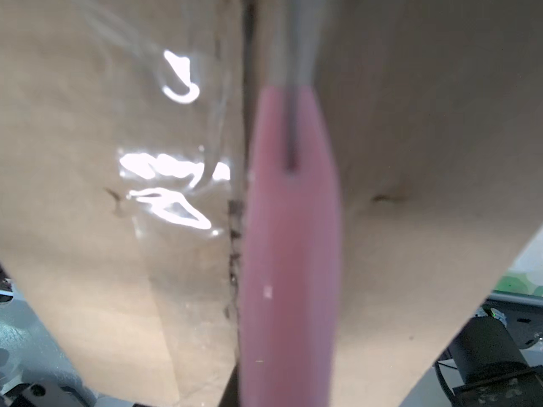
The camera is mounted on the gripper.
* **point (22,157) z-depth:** 6.0cm
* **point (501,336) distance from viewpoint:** 29.0cm
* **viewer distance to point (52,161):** 6.0cm
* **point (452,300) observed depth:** 8.1cm
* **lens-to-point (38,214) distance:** 6.9cm
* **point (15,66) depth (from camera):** 5.0cm
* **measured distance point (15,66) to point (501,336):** 39.7cm
